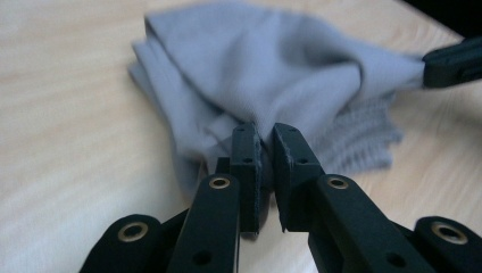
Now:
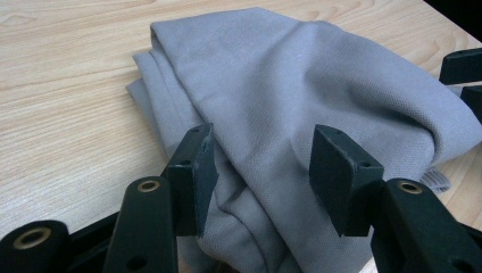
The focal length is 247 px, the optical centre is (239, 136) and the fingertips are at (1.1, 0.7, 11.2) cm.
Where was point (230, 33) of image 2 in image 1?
[210, 21]
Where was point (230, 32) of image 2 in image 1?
[210, 20]
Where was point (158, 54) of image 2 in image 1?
[152, 39]
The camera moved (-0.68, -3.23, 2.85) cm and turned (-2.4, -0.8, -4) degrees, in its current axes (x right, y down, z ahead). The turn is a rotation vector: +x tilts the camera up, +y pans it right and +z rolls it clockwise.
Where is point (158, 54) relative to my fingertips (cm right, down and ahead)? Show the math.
In image 1: (152, 39)
Lens distortion: small
With the camera's turn undone = (152, 39) rotated by (2.4, 0.8, 4) degrees = (162, 22)
Parallax in y = 22 - 54 = -32 px
Pixels from centre = 22 - 136 = -114 px
Depth = (focal length * move down - pixels from centre * move ahead) / parallax = (247 * (-3.23) - (-114) * 2.85) / (-32) = (-797.81 - (-324.9)) / (-32) = -472.91 / (-32) = 14.8 cm
Right of the camera = (x - centre x) * depth / focal length = (158 - 239) * 14.8 / 247 = -4.9 cm
Down from the camera = (y - centre y) * depth / focal length = (54 - 136) * 14.8 / 247 = -4.9 cm
From the fingertips = (right, down, depth) - fingertips = (-4.9, -4.9, 14.8) - (1.1, 0.7, 11.2) = (-6.0, -5.6, 3.6) cm
Would the fingertips close on that exact spot? no
